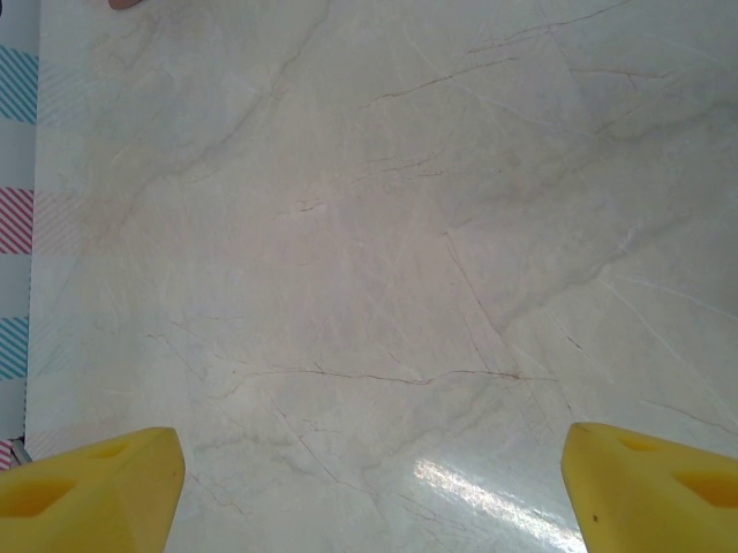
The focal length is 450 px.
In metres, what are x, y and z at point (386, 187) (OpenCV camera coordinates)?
(0.010, -0.038, 0.192)

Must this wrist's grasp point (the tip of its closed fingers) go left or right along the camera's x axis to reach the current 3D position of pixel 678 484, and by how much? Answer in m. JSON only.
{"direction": "right", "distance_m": 0.045}

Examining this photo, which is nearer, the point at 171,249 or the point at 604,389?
the point at 604,389

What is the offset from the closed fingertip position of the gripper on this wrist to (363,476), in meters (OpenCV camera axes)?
(-0.001, 0.053, 0.108)

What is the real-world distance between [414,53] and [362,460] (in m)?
0.175

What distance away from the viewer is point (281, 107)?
0.781ft

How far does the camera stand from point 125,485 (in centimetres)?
7.5

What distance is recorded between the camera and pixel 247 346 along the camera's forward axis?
0.259 m

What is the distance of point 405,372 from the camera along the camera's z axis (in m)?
0.186

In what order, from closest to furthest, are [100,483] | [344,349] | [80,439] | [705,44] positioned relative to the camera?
[100,483] → [705,44] → [344,349] → [80,439]

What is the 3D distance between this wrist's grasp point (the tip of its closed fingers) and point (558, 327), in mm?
84

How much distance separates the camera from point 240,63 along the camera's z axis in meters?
0.263

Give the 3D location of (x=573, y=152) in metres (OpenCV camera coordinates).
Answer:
(0.067, -0.040, 0.143)

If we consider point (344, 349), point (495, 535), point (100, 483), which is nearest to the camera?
point (100, 483)

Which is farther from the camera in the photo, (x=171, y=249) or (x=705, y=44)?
(x=171, y=249)

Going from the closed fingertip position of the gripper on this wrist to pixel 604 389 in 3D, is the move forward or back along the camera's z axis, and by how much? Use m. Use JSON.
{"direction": "forward", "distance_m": 0.044}

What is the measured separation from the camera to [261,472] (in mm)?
250

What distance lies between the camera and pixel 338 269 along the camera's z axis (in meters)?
0.211

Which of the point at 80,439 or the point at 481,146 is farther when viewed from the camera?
the point at 80,439

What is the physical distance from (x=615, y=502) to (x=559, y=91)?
0.403 feet

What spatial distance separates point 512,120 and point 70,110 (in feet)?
1.586

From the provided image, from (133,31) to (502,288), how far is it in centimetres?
37.1

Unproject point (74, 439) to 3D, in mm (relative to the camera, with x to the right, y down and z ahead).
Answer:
(-294, 164, 456)

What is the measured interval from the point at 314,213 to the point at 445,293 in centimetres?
8.2

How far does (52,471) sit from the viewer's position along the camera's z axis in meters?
0.073

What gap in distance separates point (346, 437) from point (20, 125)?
642 millimetres

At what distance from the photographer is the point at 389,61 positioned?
19.1 centimetres
